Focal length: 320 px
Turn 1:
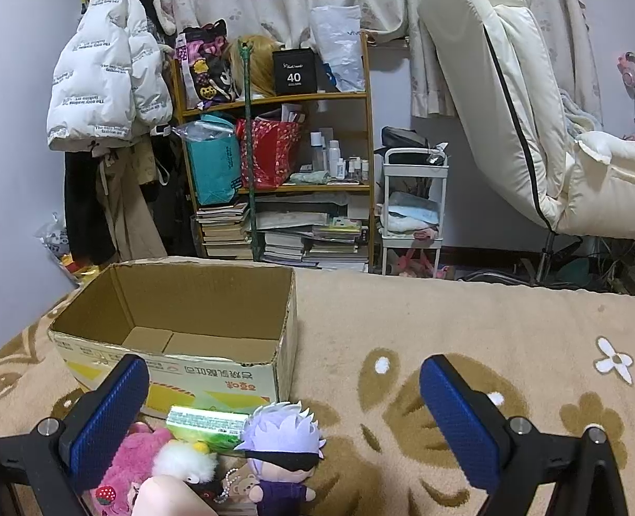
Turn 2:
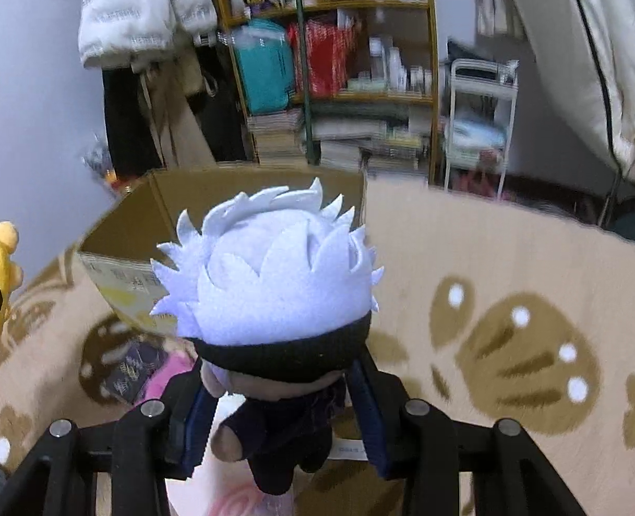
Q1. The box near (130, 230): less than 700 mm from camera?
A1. Yes

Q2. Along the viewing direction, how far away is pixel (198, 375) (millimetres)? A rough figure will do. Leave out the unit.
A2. 87

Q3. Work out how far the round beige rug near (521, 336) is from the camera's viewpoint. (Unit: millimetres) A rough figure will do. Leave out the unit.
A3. 265

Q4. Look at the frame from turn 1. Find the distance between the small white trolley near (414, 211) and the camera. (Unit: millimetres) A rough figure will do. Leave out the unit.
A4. 1025

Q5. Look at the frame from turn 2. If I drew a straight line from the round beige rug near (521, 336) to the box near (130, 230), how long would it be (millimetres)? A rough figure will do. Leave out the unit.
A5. 425

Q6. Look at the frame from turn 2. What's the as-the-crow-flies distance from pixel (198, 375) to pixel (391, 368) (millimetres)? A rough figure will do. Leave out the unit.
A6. 209

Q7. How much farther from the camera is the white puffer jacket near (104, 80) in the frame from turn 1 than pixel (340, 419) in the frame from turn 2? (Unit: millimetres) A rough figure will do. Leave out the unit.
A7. 473

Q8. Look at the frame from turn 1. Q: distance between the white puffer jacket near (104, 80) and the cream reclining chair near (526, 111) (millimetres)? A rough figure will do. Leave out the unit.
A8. 1138

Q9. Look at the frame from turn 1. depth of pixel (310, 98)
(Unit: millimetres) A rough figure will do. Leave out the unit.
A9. 1002

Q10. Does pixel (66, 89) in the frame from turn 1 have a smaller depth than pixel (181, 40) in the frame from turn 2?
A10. Yes

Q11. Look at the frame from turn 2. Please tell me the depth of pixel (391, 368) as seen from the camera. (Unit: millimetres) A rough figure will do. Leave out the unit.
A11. 261

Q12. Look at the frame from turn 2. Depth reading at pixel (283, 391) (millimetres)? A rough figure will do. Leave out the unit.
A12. 88

